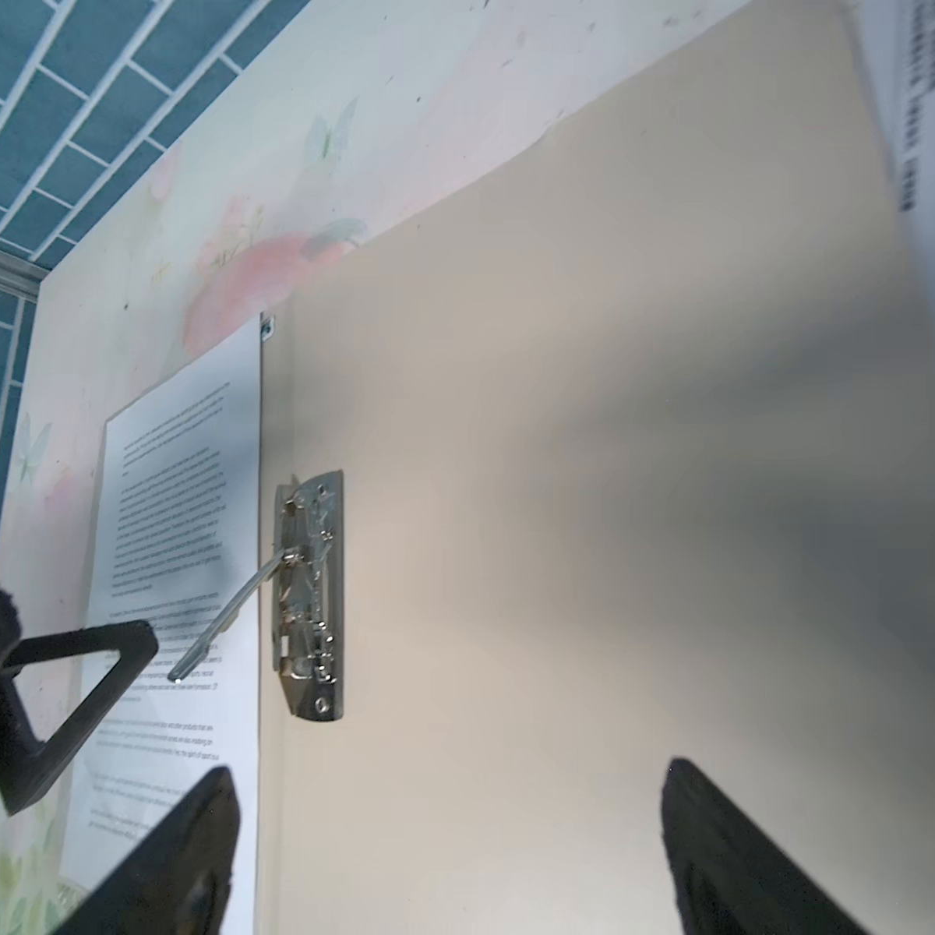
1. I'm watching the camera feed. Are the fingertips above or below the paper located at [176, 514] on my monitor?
below
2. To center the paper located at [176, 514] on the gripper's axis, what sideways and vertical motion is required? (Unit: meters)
left by 0.16 m, down by 0.08 m
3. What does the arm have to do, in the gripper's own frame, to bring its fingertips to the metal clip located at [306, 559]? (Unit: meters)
left by 0.06 m, down by 0.05 m, forward by 0.15 m
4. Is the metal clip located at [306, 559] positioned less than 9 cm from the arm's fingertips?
no
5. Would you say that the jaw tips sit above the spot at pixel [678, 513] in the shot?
no
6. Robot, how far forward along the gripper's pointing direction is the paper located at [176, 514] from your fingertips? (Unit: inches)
9 in
